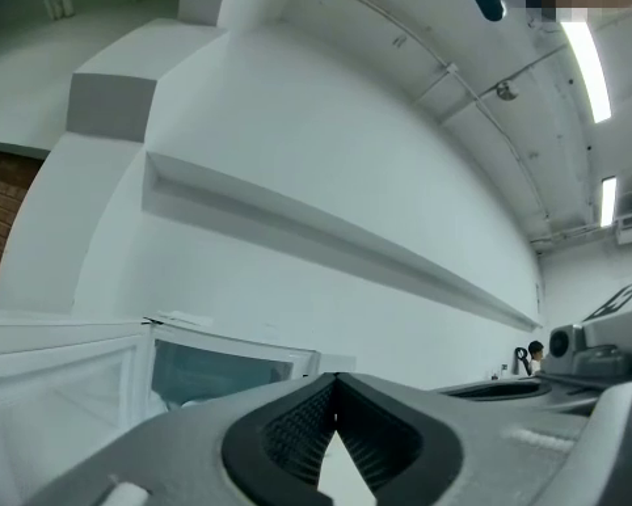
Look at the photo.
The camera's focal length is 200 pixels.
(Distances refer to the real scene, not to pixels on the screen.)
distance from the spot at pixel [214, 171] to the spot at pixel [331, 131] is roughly 23 in
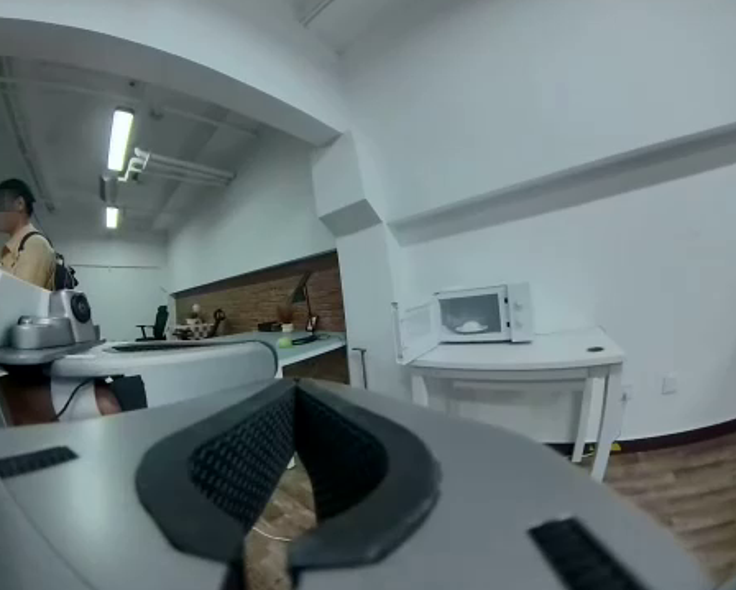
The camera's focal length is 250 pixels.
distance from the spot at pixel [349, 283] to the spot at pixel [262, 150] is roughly 78 in
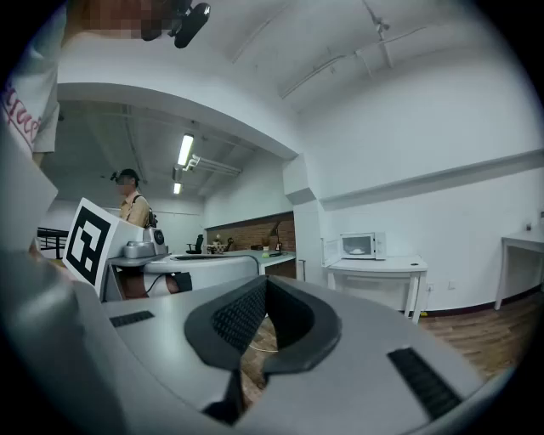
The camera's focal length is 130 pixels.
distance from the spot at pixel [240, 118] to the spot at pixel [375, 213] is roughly 73 in
